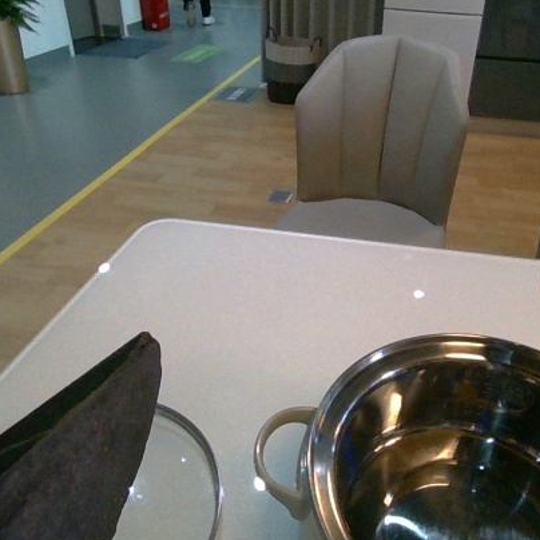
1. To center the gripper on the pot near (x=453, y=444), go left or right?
From what I can see, right.
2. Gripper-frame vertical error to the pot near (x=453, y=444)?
You'd move 11.3 in down.
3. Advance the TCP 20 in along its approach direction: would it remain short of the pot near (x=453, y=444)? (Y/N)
N.
